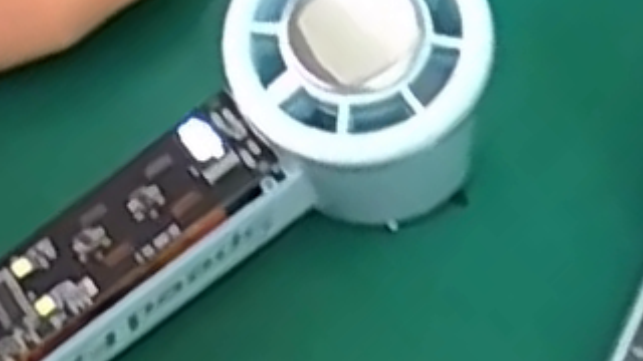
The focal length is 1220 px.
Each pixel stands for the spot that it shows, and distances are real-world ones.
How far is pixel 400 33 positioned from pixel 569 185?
0.263 feet

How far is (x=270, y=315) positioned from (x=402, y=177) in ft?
0.153

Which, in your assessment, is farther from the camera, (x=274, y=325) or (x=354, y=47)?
(x=274, y=325)

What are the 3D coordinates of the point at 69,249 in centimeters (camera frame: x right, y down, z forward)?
(-5.5, 1.5, 26.7)

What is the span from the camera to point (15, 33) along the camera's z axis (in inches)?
12.15

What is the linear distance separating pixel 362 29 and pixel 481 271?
0.251 ft

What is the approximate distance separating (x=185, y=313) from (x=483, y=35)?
0.321ft

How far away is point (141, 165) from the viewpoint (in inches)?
10.68

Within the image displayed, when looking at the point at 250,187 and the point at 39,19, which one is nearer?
the point at 250,187

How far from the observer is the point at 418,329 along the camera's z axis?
0.301m

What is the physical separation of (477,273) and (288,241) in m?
0.048

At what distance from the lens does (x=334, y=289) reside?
300 mm

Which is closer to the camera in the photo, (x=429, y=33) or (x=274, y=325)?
(x=429, y=33)

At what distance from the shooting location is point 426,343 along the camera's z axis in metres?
0.301

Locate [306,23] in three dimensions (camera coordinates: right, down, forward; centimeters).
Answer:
(-0.3, -3.4, 26.3)

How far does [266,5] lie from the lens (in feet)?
0.883

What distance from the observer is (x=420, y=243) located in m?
0.305

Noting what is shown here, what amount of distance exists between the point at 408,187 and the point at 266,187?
43 millimetres

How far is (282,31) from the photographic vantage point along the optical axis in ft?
0.869

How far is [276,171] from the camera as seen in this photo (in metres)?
0.271

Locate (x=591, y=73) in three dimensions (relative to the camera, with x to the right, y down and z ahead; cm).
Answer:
(7.4, -3.0, 33.7)
